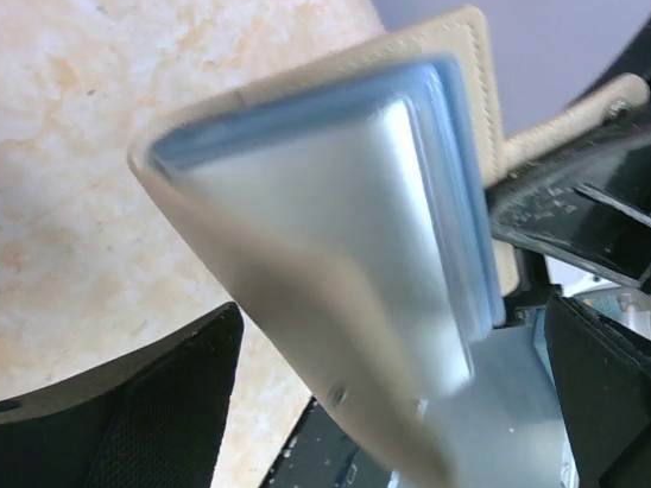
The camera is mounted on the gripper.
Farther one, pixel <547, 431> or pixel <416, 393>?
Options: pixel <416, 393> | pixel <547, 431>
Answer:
pixel <547, 431>
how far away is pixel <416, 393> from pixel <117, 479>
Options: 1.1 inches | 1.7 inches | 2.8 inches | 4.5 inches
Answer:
2.8 inches
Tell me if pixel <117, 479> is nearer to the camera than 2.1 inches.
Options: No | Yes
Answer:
No
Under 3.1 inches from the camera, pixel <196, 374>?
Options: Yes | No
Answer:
No
